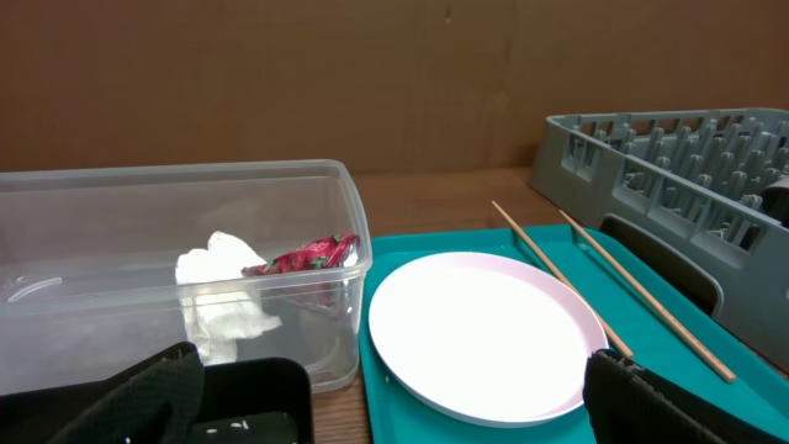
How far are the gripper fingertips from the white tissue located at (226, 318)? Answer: about 177 millimetres
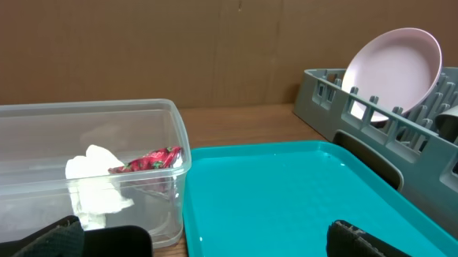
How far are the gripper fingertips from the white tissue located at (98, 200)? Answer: about 174 millimetres
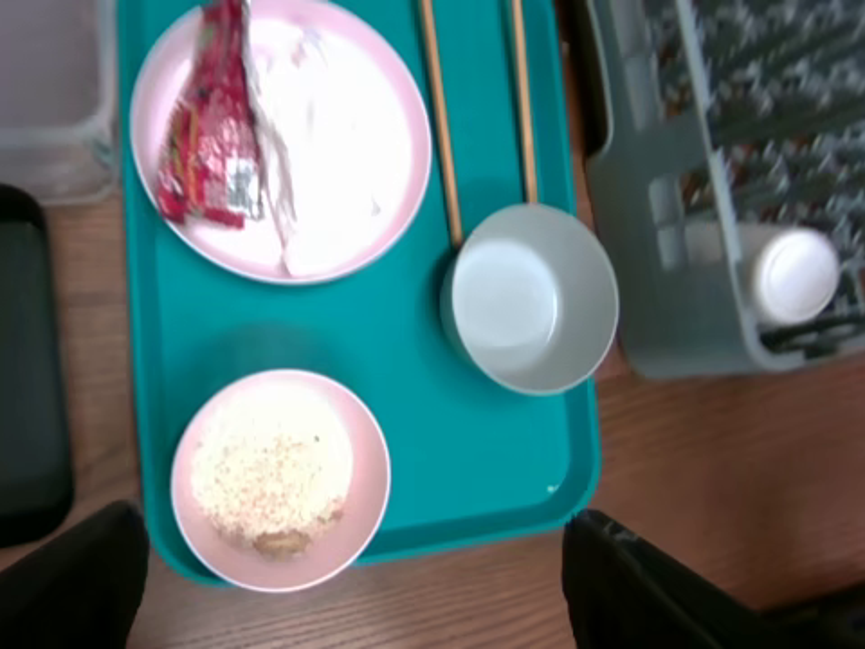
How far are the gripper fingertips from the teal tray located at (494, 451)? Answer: about 327 millimetres
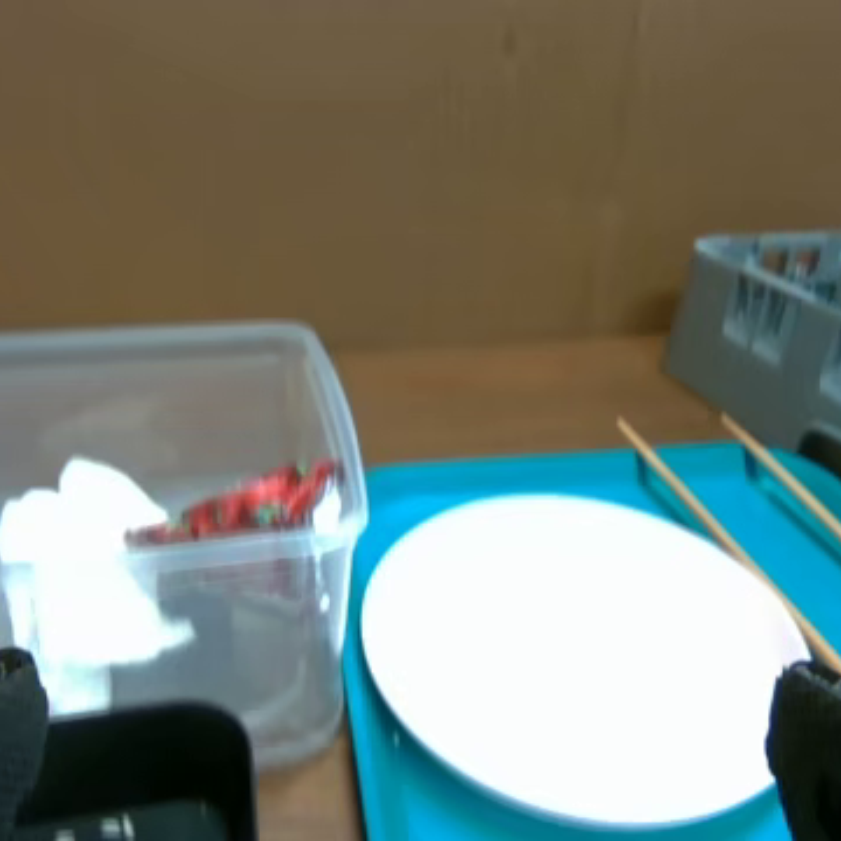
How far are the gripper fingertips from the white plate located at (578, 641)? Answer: about 260 millimetres
